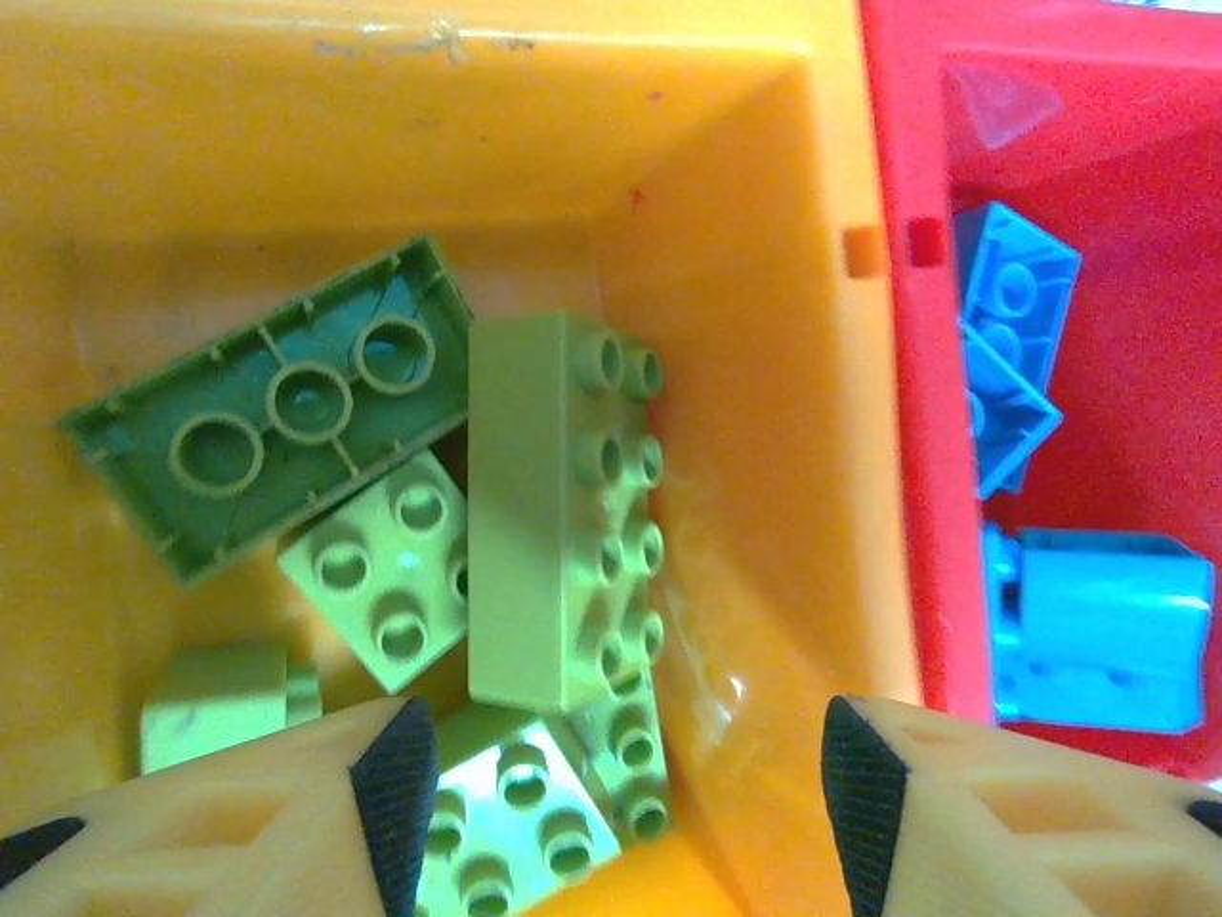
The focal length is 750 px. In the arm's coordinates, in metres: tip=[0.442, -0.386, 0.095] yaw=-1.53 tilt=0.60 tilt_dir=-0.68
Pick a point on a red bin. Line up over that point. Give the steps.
Red bin: at (917, 478)
Going straight down, the gripper lands at: (565, 679)
Error right in the picture ≈ 0.039 m
Error up in the picture ≈ 0.031 m
Picture right, in the arm's axes = (cos(yaw), sin(yaw)) = (cos(-1.53), sin(-1.53)) = (0.041, -0.999)
Picture up, in the arm's axes = (-sin(yaw), cos(yaw)) = (0.999, 0.041)
Move = error right * picture right + error up * picture up = 0.039 * (0.041, -0.999) + 0.031 * (0.999, 0.041) = (0.033, -0.038) m
New position = tip + move = (0.442, -0.386) + (0.033, -0.038) = (0.475, -0.424) m
Distance to move = sqrt(0.033^2 + (-0.038)^2) = 0.050 m
Lined up before the move (within 0.02 m)? 0.050 >= 0.02, so no
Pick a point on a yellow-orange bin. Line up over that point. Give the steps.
Yellow-orange bin: at (764, 383)
Going straight down, the gripper lands at: (565, 679)
Error right in the picture ≈ 0.027 m
Error up in the picture ≈ 0.046 m
Picture right, in the arm's axes = (cos(yaw), sin(yaw)) = (cos(-1.53), sin(-1.53)) = (0.041, -0.999)
Picture up, in the arm's axes = (-sin(yaw), cos(yaw)) = (0.999, 0.041)
Move = error right * picture right + error up * picture up = 0.027 * (0.041, -0.999) + 0.046 * (0.999, 0.041) = (0.047, -0.025) m
New position = tip + move = (0.442, -0.386) + (0.047, -0.025) = (0.489, -0.411) m
Distance to move = sqrt(0.047^2 + (-0.025)^2) = 0.053 m
Lined up before the move (within 0.02 m)? 0.053 >= 0.02, so no
